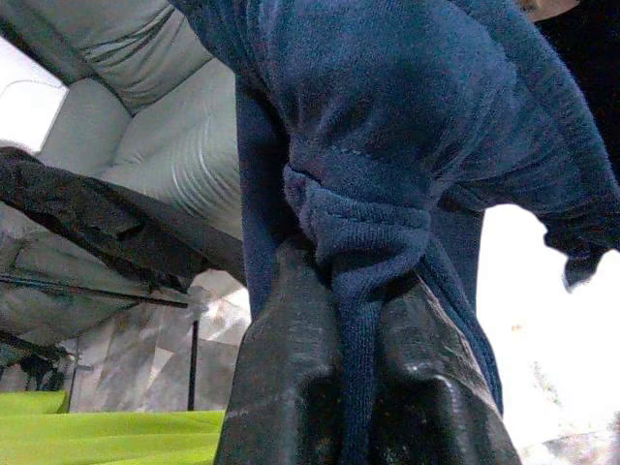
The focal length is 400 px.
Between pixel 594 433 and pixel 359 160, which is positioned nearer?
pixel 359 160

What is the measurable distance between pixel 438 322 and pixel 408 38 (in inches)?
1.75

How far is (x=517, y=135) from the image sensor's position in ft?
0.273

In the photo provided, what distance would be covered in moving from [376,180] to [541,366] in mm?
822

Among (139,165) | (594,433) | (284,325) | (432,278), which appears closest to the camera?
(284,325)

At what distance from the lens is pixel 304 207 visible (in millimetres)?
74

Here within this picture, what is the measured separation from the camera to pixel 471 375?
0.056 metres

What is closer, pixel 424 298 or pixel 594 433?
pixel 424 298

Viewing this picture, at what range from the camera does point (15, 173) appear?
1.818ft

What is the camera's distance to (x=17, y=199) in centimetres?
58.7

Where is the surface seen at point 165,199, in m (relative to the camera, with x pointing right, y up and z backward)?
(-0.341, 0.076, -0.907)

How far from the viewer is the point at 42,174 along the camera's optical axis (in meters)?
0.552

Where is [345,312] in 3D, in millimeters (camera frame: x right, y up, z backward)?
(5, -13, -65)

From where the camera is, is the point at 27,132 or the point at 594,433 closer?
the point at 594,433

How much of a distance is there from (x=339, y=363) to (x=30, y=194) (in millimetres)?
669

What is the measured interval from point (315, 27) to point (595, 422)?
0.841 metres

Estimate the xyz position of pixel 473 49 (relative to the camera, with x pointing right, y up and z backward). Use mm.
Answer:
(27, 31, -66)

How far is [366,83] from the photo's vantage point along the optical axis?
6.3 cm

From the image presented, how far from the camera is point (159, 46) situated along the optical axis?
1137 millimetres

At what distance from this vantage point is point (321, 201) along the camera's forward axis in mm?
68

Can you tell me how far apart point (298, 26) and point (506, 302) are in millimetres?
854

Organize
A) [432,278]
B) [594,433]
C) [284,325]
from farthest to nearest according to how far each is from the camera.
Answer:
[594,433]
[432,278]
[284,325]
